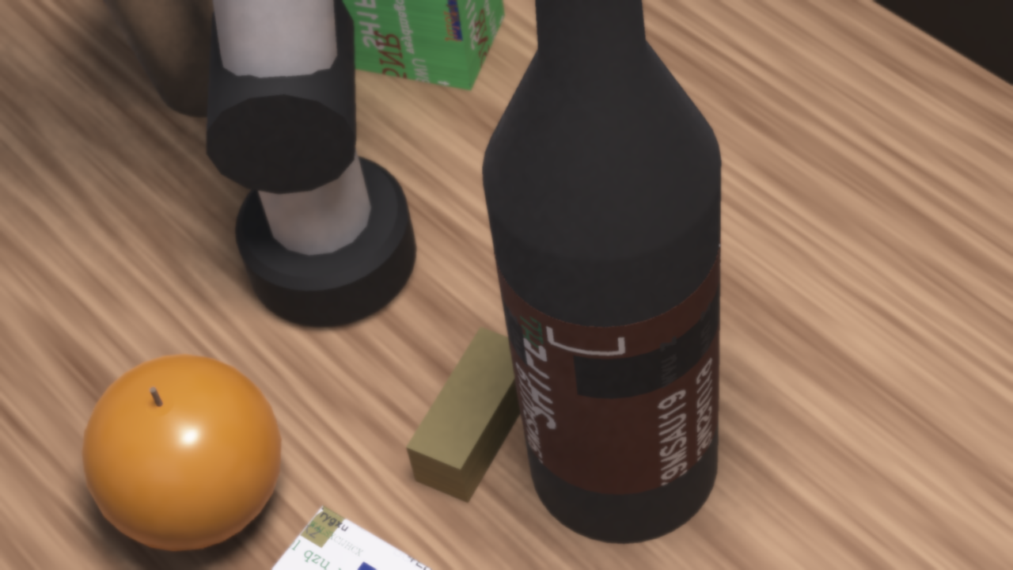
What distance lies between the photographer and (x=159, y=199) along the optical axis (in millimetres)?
797

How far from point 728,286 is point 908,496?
123 mm

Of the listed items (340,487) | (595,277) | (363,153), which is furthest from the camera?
(363,153)

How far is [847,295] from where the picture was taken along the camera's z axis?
729 mm

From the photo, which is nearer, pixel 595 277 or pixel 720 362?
pixel 595 277

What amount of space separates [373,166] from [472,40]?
0.09 m

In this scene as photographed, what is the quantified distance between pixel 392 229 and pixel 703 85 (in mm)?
176

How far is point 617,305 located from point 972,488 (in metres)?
0.21

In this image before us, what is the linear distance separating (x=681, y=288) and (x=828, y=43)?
12.17 inches

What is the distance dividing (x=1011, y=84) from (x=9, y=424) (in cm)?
47.4

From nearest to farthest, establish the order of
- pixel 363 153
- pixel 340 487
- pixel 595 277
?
1. pixel 595 277
2. pixel 340 487
3. pixel 363 153

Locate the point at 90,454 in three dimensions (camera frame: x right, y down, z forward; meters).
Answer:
(-0.158, 0.064, 0.649)

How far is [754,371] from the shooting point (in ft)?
2.33

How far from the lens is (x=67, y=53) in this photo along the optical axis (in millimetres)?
860

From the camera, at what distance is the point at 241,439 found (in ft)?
2.12

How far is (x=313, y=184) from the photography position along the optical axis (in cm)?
67.3

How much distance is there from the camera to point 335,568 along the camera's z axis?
605 millimetres

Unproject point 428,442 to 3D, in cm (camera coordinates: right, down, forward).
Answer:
(-3.1, 6.2, 67.4)

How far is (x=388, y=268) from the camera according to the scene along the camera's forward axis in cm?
72.9

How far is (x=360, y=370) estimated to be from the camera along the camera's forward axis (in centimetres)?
73.0

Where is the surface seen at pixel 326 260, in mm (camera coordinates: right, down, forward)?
(-76, -10, 722)

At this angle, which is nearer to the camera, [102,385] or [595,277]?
[595,277]

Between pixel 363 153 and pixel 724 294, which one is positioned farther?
pixel 363 153
